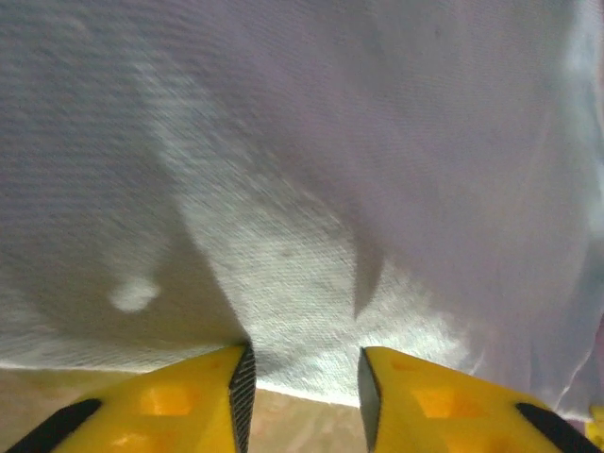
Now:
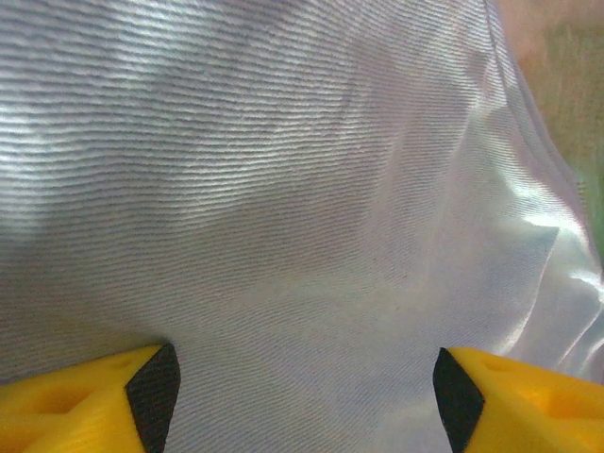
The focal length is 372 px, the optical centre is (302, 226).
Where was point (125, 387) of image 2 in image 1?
on the gripper
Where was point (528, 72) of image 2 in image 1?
out of view
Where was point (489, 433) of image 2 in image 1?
on the gripper
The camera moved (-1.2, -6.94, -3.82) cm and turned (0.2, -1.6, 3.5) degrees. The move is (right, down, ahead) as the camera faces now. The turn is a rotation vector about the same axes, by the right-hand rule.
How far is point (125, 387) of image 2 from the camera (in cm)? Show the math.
In image 1: it moves with the camera, so can't triangulate
Estimated depth ~ 6.9 cm
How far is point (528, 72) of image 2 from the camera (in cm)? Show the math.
In image 1: out of view, so can't triangulate
Estimated depth ~ 22.1 cm
